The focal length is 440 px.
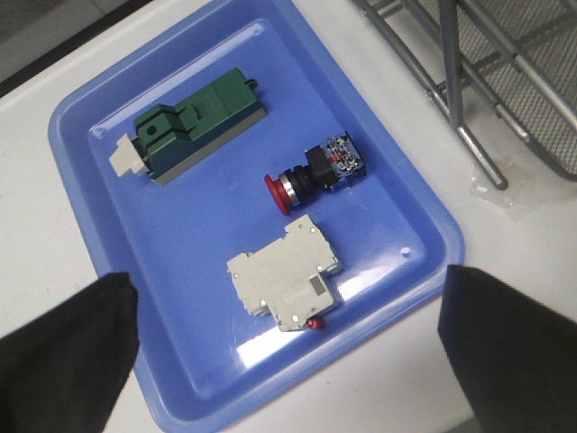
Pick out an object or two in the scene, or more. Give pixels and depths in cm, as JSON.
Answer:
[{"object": "blue tray", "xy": [81, 126], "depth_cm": 42.3}, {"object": "button", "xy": [313, 174], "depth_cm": 34.0}, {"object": "green block", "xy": [194, 123], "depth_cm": 37.1}, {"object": "white block", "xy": [289, 284], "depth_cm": 31.1}]

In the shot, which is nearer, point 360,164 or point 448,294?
point 448,294

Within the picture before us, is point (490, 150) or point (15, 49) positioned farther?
point (15, 49)

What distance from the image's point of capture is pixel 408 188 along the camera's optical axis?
316mm

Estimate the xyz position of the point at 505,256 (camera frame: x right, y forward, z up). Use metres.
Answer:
(0.154, 0.318, -0.041)

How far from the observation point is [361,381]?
31.8 centimetres

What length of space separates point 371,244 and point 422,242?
37 mm

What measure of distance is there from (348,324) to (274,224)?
3.98 inches

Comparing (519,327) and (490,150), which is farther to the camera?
(490,150)

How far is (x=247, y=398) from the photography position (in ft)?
1.00

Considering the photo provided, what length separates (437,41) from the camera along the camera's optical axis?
0.29 metres

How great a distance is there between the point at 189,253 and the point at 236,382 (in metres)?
0.11

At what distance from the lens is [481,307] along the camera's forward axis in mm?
95

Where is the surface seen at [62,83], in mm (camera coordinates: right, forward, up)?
(-230, 456, 117)

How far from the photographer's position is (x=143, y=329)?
1.137 feet

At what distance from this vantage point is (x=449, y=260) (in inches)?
11.71

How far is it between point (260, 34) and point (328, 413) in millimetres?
325

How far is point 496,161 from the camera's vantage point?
33.8 cm
